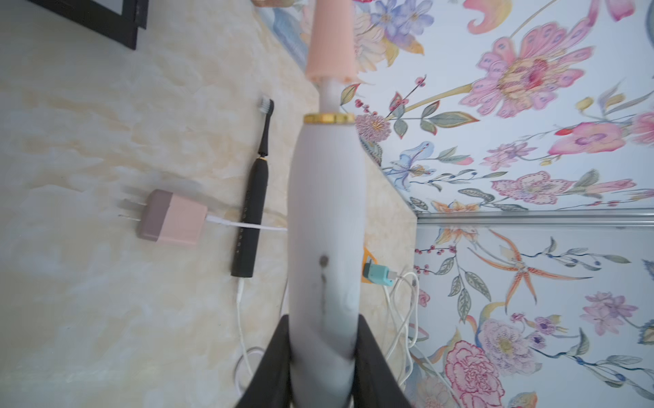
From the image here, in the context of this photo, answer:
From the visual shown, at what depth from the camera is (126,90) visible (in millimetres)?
203

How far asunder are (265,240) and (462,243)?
70.9 cm

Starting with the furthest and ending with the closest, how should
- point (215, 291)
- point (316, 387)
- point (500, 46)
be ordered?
point (500, 46)
point (215, 291)
point (316, 387)

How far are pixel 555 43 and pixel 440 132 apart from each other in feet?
0.65

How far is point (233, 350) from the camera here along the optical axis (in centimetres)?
26.5

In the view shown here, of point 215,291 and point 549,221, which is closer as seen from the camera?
point 215,291

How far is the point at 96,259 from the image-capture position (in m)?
0.18

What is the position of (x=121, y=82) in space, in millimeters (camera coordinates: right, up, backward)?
(-178, 96, -200)

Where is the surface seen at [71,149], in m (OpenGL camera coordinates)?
(-0.194, 0.036, -0.175)

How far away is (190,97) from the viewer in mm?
244

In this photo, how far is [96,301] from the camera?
0.595 ft

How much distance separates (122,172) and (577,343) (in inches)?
35.43

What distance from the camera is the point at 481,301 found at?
2.193ft

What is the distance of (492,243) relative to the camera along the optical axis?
712 mm

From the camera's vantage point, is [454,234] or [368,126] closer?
[368,126]

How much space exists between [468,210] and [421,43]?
1.903 ft

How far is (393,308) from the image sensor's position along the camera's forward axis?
596 mm

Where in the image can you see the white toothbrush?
[326,211]
